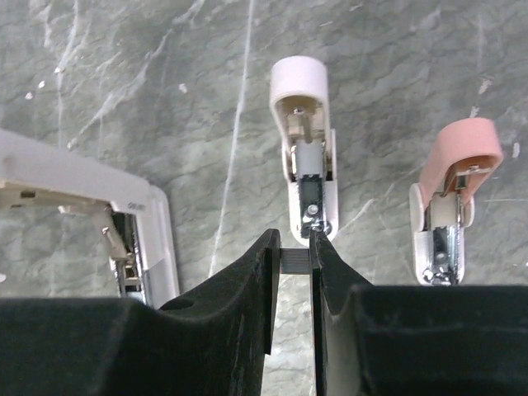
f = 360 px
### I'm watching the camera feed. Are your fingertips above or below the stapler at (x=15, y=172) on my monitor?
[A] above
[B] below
B

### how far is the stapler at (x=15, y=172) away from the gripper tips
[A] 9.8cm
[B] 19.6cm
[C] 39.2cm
A

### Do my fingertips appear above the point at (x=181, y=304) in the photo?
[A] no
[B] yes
B

